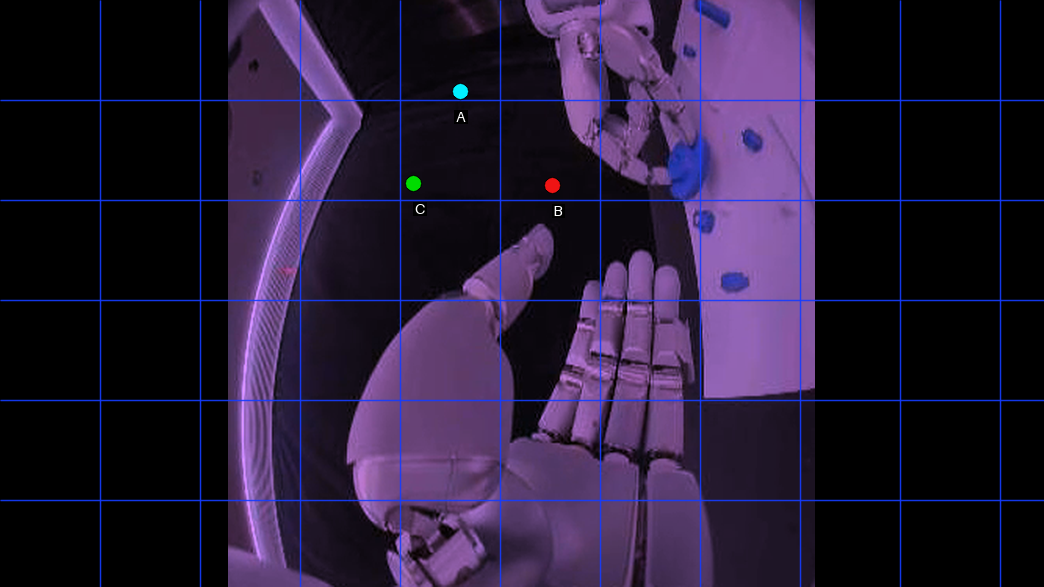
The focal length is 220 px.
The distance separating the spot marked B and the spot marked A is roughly 0.843 metres.
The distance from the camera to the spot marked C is 0.806 metres.
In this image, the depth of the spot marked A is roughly 1.010 metres.
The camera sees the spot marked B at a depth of 0.711 metres.
